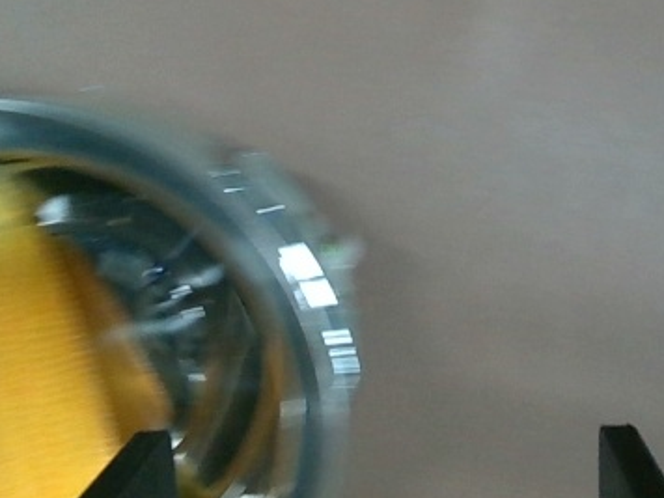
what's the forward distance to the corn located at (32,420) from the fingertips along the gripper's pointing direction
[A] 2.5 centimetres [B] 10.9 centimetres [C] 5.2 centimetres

B

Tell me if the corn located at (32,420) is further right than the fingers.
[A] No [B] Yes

A

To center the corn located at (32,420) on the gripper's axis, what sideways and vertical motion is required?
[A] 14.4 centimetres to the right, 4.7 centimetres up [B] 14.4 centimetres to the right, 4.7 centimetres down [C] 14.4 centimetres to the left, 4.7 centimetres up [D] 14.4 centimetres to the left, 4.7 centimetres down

D

